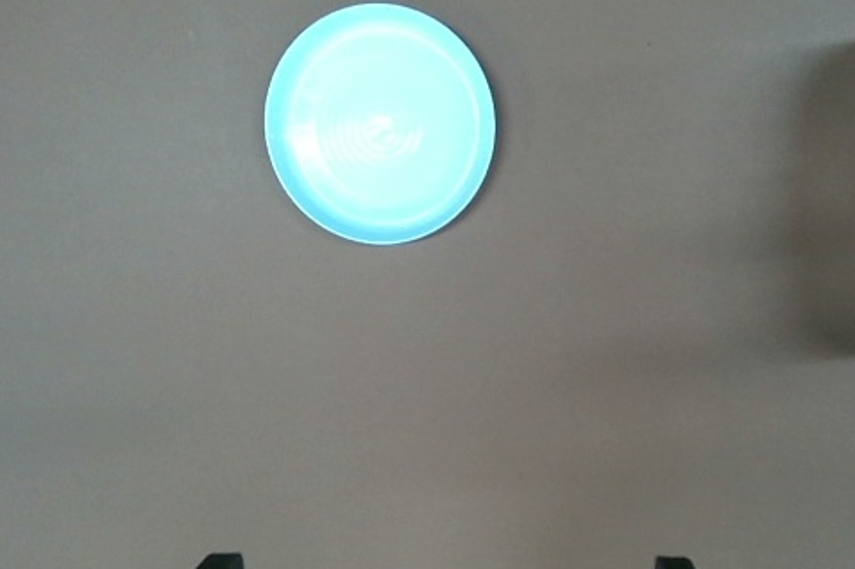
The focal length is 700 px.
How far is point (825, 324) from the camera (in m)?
0.59
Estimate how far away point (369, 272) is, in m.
0.59
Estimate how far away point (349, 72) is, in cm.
55.3
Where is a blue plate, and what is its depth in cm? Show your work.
Position in the image: (381, 106)
Endpoints: (380, 4), (380, 244)
Size in pixels = 244 − 4 = 240 px
Actual size ≈ 18.6 cm
Depth = focal length × actual size ÷ size in pixels = 700 × 18.6 ÷ 240 = 54.3 cm
